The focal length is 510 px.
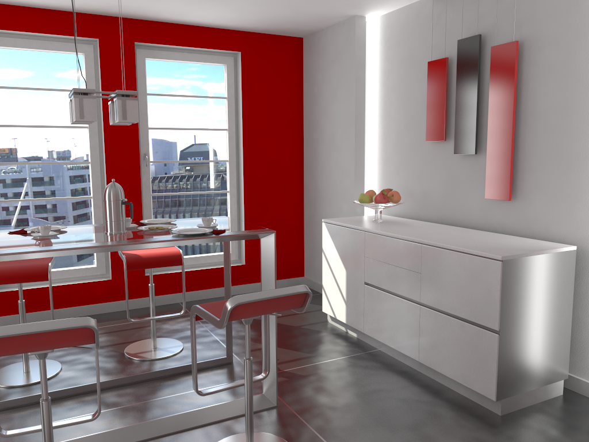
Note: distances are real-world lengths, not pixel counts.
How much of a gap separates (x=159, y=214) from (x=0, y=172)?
1.36 meters

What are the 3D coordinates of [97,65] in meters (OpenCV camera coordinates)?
(-1.74, -1.37, 4.49)

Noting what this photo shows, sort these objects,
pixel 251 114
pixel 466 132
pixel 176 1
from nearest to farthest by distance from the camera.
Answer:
1. pixel 466 132
2. pixel 176 1
3. pixel 251 114

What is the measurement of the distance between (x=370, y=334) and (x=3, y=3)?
12.5ft

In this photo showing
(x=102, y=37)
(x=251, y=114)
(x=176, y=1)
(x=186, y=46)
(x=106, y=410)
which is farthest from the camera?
(x=251, y=114)

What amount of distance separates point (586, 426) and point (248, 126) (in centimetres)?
372

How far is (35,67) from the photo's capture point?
427cm

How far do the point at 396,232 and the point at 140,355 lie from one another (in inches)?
78.0

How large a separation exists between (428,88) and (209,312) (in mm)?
2604

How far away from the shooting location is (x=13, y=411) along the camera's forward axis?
9.33ft

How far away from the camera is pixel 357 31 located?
14.5 feet

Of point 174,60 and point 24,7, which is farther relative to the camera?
point 174,60

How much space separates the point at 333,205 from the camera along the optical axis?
4937mm

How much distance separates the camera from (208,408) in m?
2.76

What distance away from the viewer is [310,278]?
5.45 meters

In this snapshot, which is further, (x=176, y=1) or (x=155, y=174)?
(x=155, y=174)

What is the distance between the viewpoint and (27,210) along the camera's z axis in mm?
4361

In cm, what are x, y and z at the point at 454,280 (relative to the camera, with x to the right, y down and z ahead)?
(92, 34, 292)

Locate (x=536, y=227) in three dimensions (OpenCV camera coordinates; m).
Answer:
(1.52, 0.04, 3.20)

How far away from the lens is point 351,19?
14.7ft

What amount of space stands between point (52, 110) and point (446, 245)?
11.3ft

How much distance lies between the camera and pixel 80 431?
2630 millimetres

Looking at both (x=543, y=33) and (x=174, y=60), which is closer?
(x=543, y=33)
